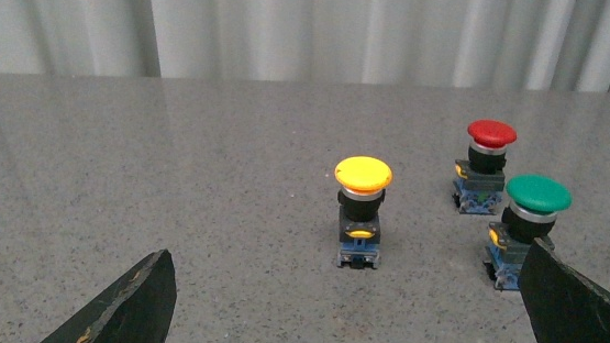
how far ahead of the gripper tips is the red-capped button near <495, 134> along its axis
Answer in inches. 9.3
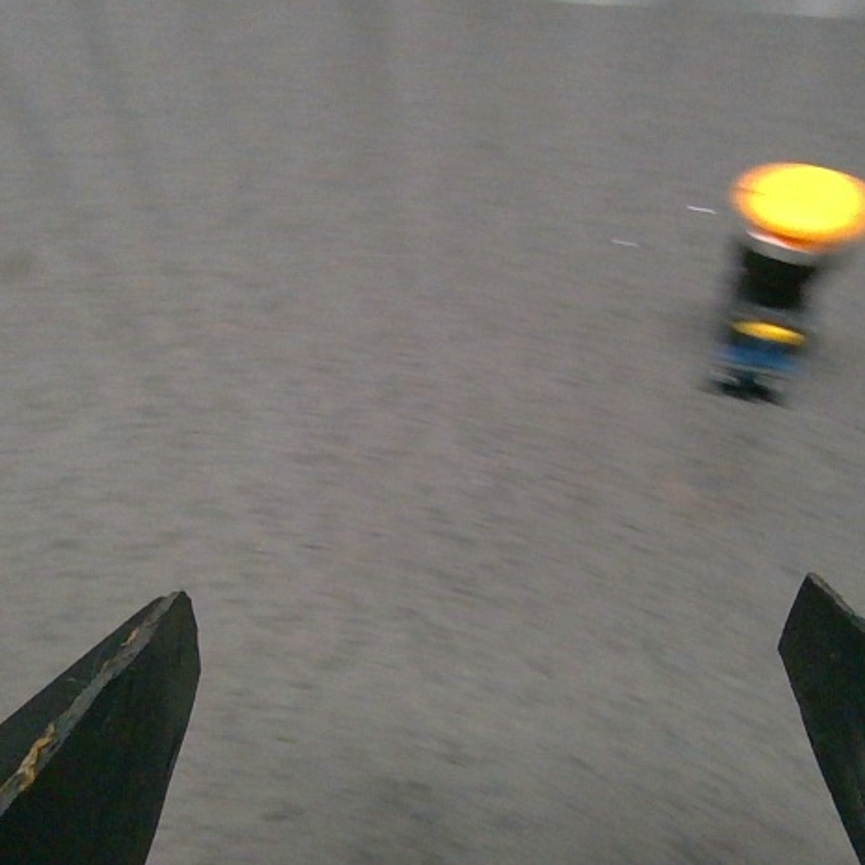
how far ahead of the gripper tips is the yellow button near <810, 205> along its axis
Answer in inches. 7.1
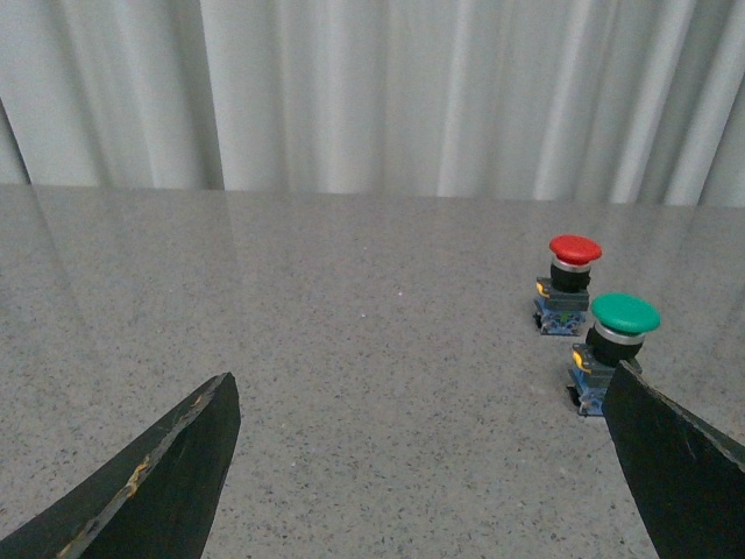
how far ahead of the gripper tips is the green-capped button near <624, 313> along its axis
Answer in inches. 5.8
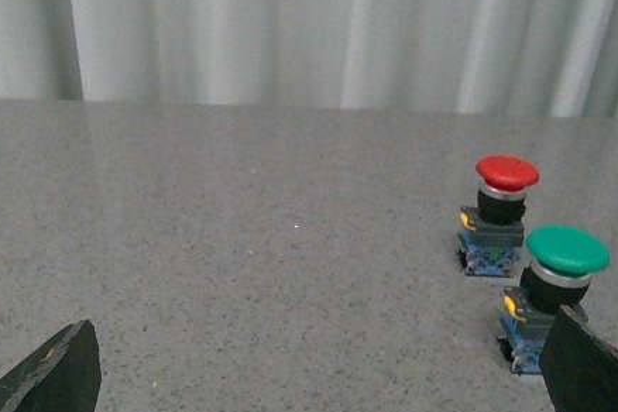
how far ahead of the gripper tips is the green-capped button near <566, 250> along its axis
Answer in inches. 5.8
